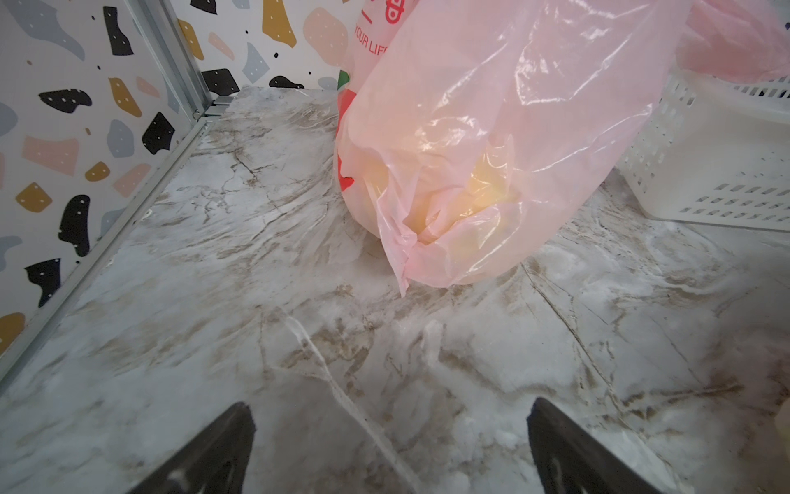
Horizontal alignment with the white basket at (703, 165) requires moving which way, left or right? Right.
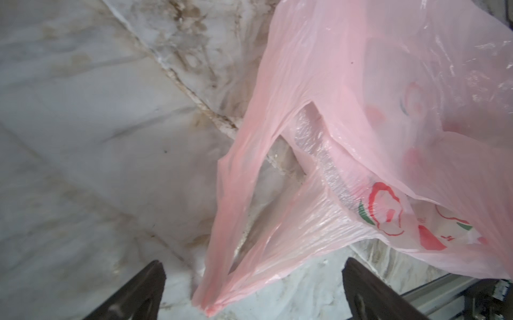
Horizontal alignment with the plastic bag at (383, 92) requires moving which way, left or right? Right.
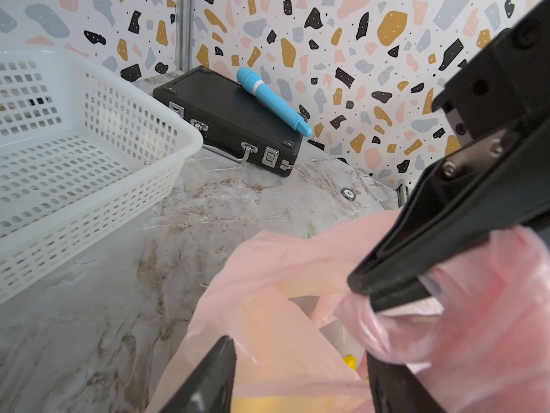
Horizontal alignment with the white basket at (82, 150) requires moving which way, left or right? Left.
